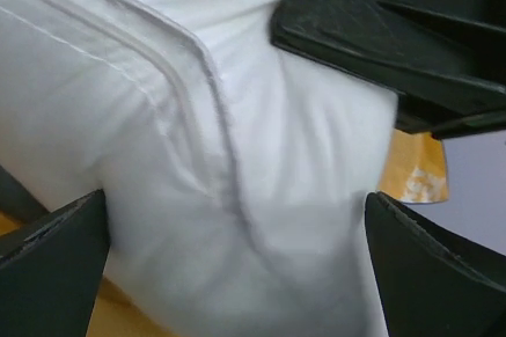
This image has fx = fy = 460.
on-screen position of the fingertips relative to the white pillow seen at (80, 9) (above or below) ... below
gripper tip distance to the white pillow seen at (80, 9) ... 7.4cm
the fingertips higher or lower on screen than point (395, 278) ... higher
